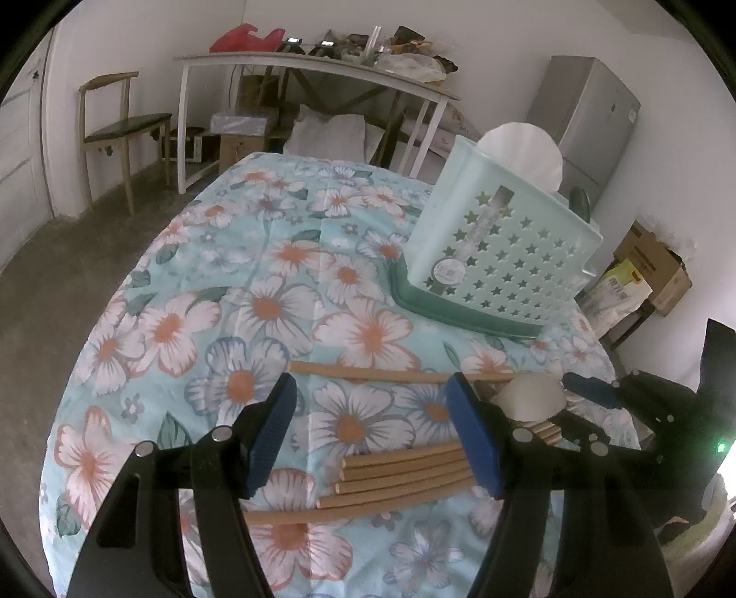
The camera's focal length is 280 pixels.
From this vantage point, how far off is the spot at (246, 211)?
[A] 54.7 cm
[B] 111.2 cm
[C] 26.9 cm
C
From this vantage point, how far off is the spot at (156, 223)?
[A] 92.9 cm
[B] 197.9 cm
A
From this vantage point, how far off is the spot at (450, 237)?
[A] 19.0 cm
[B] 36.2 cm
A
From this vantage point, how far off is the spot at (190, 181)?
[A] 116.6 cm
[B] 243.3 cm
A
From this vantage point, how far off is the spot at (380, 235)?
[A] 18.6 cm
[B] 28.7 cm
B
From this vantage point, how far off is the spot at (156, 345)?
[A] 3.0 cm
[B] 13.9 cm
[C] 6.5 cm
B
